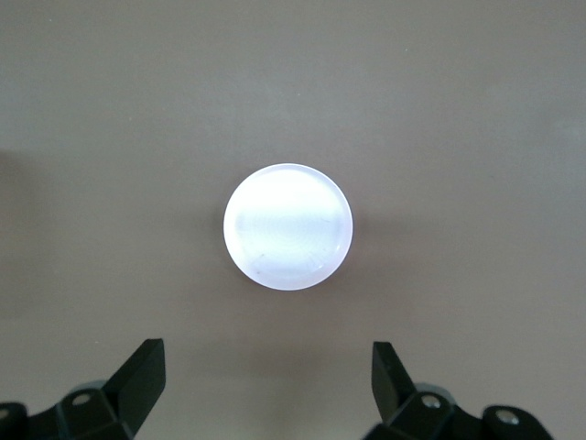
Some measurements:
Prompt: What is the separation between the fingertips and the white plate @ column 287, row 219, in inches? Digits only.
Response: 14.3

